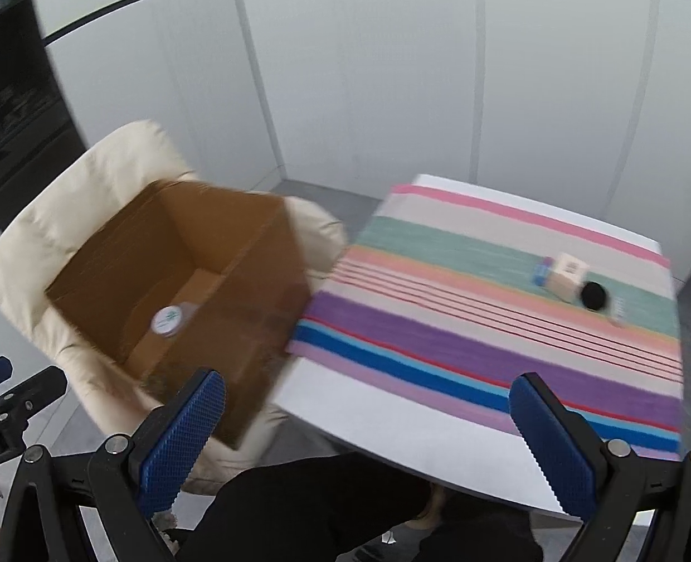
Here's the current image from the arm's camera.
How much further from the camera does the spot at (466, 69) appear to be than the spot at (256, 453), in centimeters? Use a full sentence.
The range offset of the spot at (466, 69) beyond the spot at (256, 453) is 36.4 cm.

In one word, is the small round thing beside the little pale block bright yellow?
Black

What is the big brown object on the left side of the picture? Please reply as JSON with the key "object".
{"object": "open cardboard box"}

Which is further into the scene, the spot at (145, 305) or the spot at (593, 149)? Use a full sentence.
Out of the spot at (145, 305) and the spot at (593, 149), the one further from the camera is the spot at (593, 149).

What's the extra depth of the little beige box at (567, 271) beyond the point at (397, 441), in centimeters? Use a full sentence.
Subtracting the depth of the point at (397, 441) from that of the little beige box at (567, 271) gives 5.6 cm.

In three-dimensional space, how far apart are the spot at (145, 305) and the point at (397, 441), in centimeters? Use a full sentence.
The spot at (145, 305) and the point at (397, 441) are 49.0 cm apart.

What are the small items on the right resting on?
They are resting on a colorful striped cloth spread over a white table.

